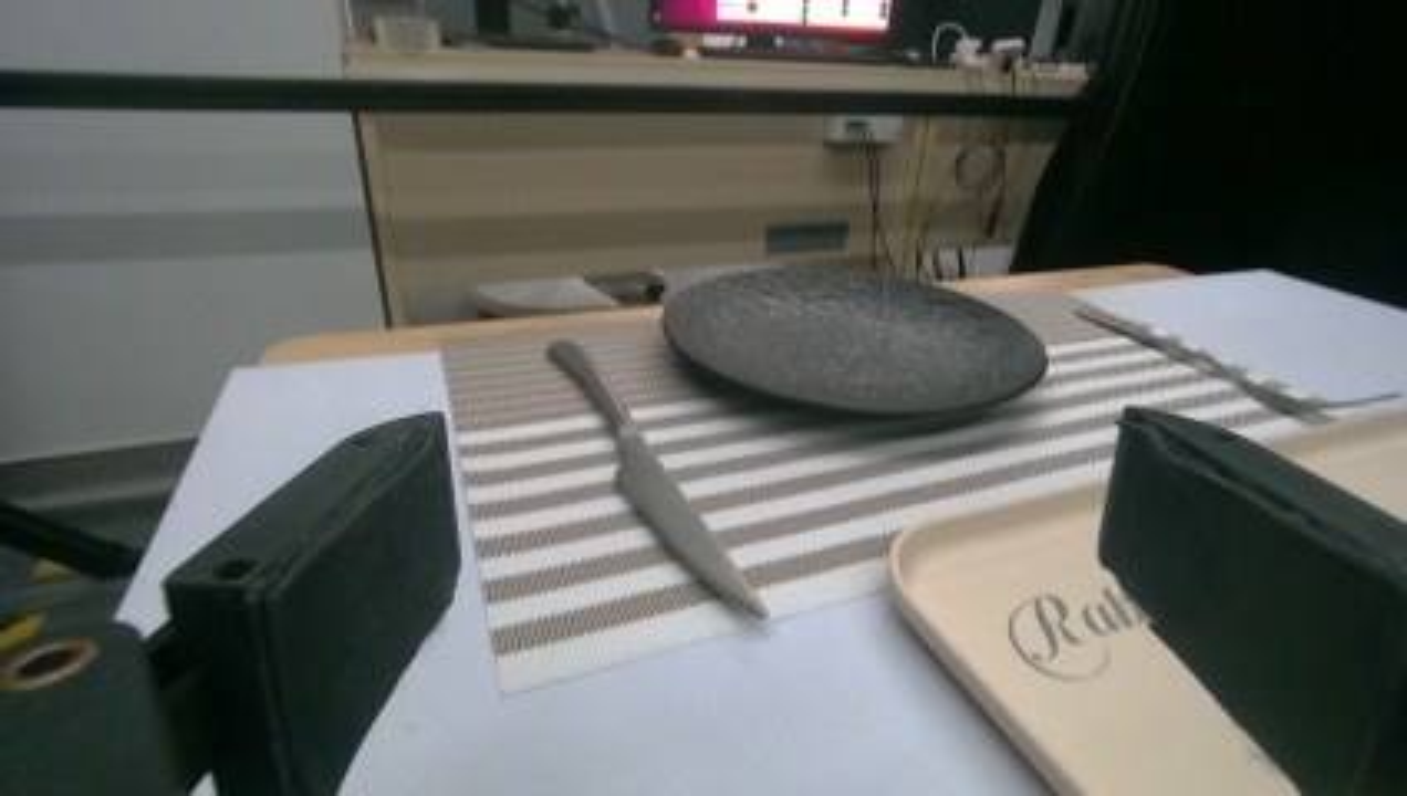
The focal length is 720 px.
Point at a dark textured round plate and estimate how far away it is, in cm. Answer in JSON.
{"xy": [841, 339], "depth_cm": 42.1}
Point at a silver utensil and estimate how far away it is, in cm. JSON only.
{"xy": [652, 492], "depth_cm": 27.6}
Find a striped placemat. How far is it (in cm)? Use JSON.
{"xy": [808, 482], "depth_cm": 29.5}
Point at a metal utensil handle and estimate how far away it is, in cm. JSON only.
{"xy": [569, 356], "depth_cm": 38.6}
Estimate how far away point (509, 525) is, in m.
0.260
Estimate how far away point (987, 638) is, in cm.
21.7
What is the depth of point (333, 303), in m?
1.281
